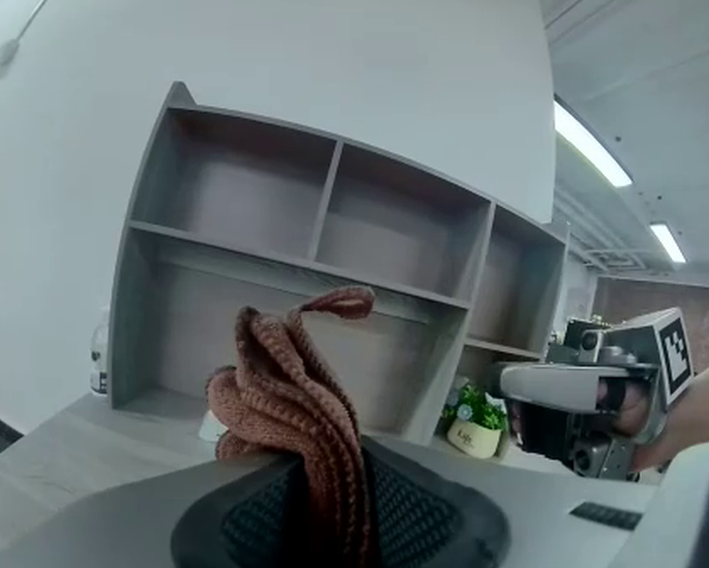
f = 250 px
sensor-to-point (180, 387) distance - 0.465 m
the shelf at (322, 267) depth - 0.406 m
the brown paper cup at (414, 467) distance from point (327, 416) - No brown paper cup in view
